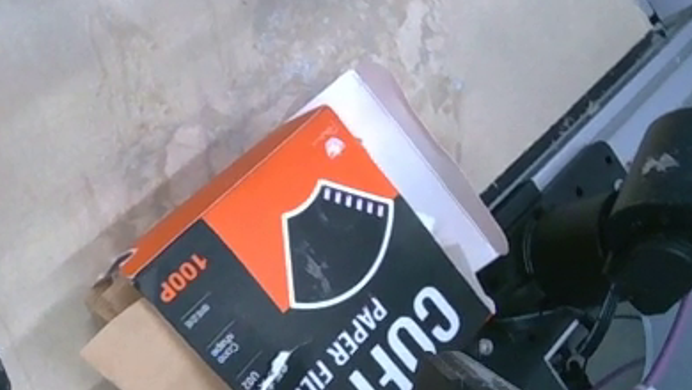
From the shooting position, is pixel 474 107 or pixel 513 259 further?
pixel 474 107

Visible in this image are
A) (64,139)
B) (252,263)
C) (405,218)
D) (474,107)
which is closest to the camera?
(252,263)

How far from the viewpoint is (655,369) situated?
0.502 m

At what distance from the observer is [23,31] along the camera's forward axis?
35.0 centimetres

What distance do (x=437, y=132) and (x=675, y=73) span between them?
0.246 meters

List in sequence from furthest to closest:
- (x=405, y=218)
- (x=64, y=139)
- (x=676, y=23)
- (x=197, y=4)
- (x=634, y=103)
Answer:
(x=676, y=23)
(x=634, y=103)
(x=197, y=4)
(x=405, y=218)
(x=64, y=139)

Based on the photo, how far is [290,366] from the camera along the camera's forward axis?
31.9cm

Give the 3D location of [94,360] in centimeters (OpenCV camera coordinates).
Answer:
(-9.9, 6.5, 28.9)

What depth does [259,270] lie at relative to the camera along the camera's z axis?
0.325 m

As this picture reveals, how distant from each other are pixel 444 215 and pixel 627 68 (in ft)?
0.885

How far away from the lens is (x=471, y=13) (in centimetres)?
51.7

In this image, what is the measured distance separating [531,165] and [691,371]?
18.2cm

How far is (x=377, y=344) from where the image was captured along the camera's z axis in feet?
1.143

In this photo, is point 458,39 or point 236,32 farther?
point 458,39

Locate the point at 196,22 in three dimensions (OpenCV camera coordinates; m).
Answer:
(-0.080, -0.091, 0.403)

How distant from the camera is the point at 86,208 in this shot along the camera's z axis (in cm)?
34.5

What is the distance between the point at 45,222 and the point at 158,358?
0.089 meters

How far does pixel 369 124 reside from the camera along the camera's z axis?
1.286 feet

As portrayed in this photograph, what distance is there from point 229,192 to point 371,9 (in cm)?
19.2

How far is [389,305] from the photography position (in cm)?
35.7

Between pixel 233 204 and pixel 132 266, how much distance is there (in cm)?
5.2

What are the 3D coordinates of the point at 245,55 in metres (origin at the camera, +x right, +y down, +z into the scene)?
(-0.055, -0.075, 0.414)

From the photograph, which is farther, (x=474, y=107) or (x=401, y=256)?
(x=474, y=107)
